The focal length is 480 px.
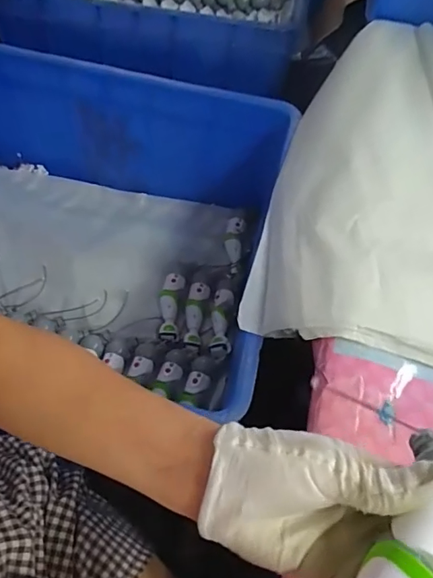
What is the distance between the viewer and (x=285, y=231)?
0.539 meters

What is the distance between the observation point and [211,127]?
71.5 centimetres

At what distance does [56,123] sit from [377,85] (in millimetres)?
488

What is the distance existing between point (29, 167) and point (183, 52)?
1.174ft

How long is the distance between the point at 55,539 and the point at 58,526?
0.012 meters

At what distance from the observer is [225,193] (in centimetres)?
82.8

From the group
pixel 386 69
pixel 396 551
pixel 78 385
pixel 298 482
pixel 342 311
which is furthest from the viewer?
pixel 386 69

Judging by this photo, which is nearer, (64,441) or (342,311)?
(64,441)

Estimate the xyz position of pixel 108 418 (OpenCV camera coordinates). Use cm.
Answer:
(-6.9, 8.2, 29.9)

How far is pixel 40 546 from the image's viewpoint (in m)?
0.417

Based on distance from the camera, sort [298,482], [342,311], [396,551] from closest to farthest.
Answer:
[396,551] → [298,482] → [342,311]

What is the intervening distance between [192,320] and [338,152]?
1.019 feet

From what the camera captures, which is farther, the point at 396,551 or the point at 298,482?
the point at 298,482

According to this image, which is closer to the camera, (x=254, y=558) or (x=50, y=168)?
(x=254, y=558)

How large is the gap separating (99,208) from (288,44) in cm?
46.0

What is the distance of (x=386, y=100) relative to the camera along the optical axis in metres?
0.617

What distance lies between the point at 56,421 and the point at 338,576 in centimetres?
19.4

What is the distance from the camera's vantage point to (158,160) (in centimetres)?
79.5

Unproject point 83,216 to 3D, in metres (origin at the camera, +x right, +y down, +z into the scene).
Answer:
(-0.235, -0.127, 0.833)

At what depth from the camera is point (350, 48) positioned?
73.0cm

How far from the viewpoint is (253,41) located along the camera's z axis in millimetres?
890

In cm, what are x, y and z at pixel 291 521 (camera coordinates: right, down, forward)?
(3.8, 11.9, 24.7)

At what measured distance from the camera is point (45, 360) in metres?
0.325
